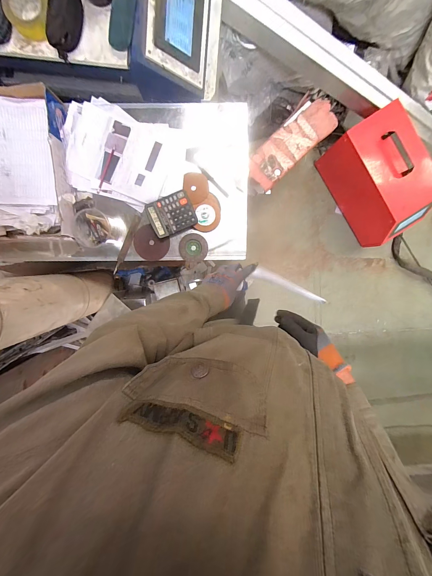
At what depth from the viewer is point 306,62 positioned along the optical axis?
1123 mm

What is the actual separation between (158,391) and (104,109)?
86.9 centimetres

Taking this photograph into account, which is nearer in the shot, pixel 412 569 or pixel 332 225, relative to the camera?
pixel 412 569

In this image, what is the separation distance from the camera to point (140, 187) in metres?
0.79

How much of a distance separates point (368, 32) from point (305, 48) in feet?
1.07

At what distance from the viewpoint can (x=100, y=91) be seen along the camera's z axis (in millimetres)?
811

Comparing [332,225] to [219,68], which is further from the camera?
[332,225]

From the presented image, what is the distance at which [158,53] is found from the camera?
2.220 ft

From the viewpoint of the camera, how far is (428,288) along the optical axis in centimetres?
139.4

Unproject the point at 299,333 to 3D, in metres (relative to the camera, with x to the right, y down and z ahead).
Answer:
(0.178, 0.096, 0.521)

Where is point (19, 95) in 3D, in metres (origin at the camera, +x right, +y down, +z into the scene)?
(-0.542, -0.529, 0.677)

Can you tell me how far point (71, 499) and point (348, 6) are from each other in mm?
1579

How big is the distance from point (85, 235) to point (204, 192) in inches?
16.22

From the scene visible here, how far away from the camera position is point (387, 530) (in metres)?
0.17

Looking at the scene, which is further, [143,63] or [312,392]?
[143,63]

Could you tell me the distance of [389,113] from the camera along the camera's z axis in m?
0.98

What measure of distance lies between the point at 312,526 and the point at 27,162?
0.99 meters

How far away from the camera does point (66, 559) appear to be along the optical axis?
4.67 inches

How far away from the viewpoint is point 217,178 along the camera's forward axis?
807 mm

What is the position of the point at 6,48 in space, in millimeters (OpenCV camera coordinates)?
(-563, -646, 662)

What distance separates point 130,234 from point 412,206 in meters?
1.16

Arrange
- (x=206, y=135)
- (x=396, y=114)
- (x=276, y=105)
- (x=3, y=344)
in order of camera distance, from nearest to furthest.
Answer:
1. (x=3, y=344)
2. (x=206, y=135)
3. (x=396, y=114)
4. (x=276, y=105)

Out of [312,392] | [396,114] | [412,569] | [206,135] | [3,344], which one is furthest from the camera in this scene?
[396,114]
